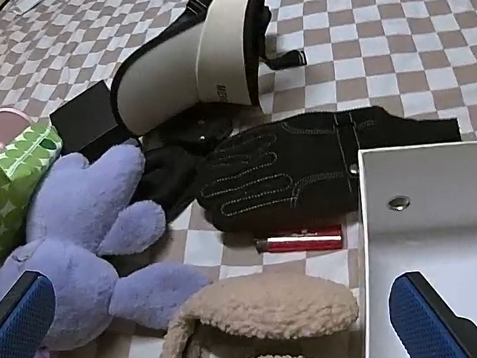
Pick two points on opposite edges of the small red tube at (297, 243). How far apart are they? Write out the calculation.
Physical size: about 7.9 cm
Endpoints: (257, 250), (344, 236)
Apparent size = sqrt((344 - 257)^2 + (250 - 236)^2) = 88 px
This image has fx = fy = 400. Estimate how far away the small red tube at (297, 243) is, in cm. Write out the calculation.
Depth = focal length * physical size / apparent size = 400 * 7.9 / 88 = 35.9 cm
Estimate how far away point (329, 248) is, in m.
0.334
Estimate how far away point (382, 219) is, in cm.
31.2
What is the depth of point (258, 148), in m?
0.394
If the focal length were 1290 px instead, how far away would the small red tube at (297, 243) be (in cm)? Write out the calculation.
Depth = focal length * physical size / apparent size = 1290 * 7.9 / 88 = 115.8 cm
